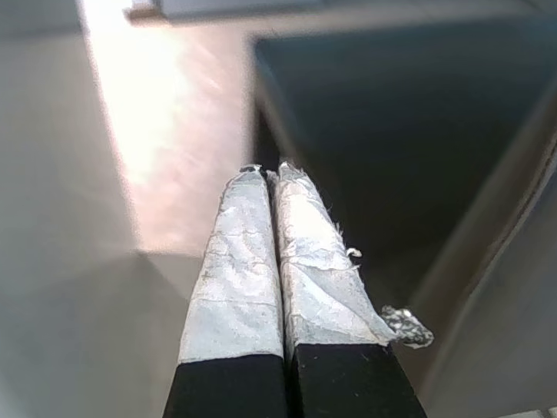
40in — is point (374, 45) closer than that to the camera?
Yes
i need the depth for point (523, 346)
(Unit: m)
0.236m
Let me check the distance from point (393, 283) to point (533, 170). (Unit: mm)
165mm
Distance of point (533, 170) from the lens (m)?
0.170m
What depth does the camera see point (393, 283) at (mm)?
324mm
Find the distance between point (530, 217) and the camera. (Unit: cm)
17.9cm
